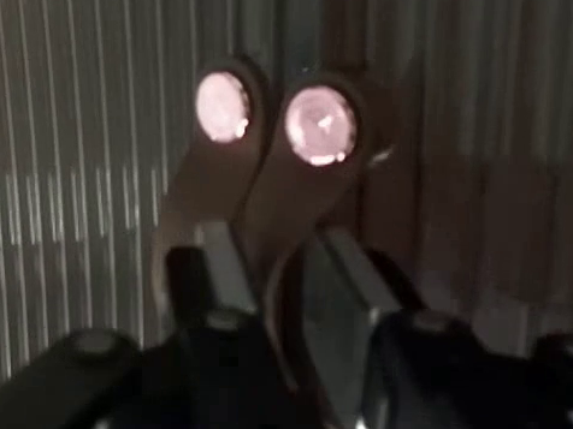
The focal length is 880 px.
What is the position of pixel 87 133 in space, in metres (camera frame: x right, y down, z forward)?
(-0.055, -0.022, 0.241)

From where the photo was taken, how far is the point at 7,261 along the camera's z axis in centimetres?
28.2

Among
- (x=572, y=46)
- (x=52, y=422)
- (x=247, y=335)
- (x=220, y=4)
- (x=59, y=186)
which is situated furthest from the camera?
(x=59, y=186)

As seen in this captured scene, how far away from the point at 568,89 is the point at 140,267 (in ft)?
0.406

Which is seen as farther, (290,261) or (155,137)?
(155,137)

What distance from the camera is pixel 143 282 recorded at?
9.44 inches

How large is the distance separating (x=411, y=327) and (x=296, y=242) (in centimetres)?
3.8

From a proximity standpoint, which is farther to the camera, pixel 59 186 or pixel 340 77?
pixel 59 186

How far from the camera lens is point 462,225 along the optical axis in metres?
0.171

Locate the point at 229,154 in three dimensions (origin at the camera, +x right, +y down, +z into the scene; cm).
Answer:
(-1.2, -1.2, 18.0)

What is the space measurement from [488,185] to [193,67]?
0.073 meters

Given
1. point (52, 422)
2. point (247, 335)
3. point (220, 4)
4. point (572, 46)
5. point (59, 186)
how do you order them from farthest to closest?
1. point (59, 186)
2. point (220, 4)
3. point (572, 46)
4. point (247, 335)
5. point (52, 422)

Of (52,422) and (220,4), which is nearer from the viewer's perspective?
(52,422)

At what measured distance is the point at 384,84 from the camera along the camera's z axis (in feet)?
0.560

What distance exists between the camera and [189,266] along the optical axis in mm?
158

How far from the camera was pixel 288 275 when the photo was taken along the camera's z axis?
15.8 cm

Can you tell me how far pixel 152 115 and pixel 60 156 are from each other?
4.4cm

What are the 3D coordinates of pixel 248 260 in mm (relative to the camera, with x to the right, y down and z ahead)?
(-7, 8, 151)

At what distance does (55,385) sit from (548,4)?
3.96 inches

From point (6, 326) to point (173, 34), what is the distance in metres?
0.135

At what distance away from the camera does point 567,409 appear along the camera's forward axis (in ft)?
0.403

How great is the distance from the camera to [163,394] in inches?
4.57

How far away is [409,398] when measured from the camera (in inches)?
4.53
